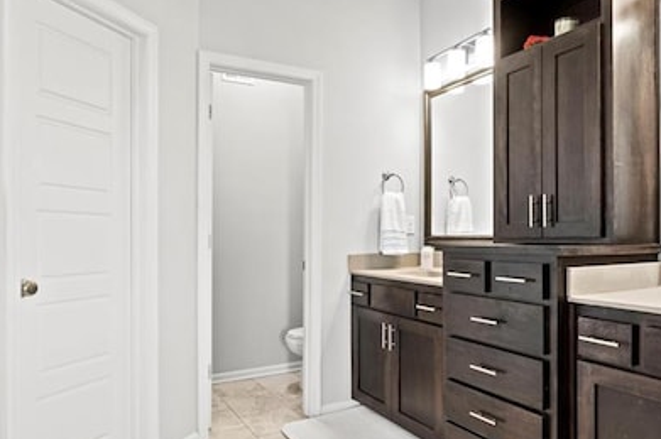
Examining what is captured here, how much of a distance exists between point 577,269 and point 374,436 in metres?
1.54

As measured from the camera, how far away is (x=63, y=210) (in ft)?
6.83

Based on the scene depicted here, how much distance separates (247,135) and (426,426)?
2537mm

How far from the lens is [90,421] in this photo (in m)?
2.21

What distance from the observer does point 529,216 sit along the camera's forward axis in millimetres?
2321

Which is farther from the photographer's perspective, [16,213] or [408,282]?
[408,282]

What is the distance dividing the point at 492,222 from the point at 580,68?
0.95m

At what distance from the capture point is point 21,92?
1893mm

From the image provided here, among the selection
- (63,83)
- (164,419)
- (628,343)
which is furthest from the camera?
(164,419)

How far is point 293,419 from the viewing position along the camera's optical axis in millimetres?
3092

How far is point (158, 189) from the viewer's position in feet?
8.11

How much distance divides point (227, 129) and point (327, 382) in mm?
2039

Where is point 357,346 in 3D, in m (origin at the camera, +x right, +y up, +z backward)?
(0.17, -0.80, -3.22)

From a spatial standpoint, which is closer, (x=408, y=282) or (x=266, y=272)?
(x=408, y=282)

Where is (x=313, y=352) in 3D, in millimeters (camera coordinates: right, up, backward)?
(-101, -815, -3163)

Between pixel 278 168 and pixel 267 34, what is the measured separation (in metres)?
1.34

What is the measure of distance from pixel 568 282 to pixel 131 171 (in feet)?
6.21

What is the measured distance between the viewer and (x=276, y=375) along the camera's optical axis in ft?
13.4

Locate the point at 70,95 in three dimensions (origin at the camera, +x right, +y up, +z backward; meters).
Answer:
(-1.03, 0.49, -2.13)

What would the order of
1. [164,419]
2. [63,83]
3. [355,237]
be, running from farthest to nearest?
[355,237], [164,419], [63,83]

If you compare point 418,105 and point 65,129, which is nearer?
point 65,129

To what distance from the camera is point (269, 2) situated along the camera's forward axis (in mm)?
3080

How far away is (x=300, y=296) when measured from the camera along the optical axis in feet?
14.1
